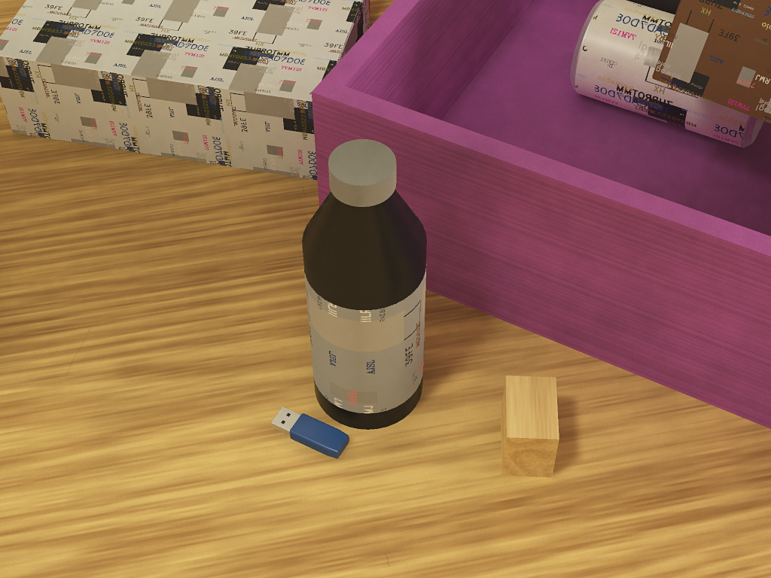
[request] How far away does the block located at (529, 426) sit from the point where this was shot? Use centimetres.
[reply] approximately 58.6 cm
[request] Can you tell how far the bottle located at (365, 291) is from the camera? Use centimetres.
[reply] approximately 54.3 cm
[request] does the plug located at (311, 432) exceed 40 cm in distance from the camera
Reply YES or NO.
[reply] YES
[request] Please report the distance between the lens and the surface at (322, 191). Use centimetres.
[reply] approximately 67.7 cm
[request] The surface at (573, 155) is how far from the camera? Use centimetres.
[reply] approximately 76.2 cm
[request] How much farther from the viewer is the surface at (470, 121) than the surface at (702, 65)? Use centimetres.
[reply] approximately 16.9 cm
